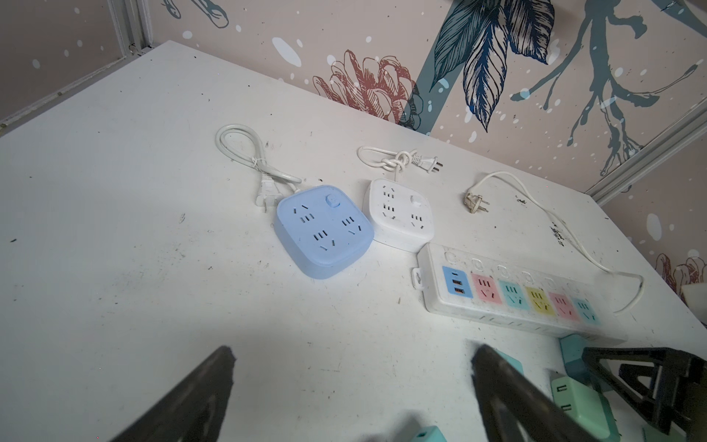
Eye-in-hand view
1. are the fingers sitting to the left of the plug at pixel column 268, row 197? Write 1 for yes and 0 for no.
0
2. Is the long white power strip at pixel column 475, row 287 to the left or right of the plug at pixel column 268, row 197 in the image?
Right
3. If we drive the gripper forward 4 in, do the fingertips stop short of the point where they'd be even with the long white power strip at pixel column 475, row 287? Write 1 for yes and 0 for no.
1
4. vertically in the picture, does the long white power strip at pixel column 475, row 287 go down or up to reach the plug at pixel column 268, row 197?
Up
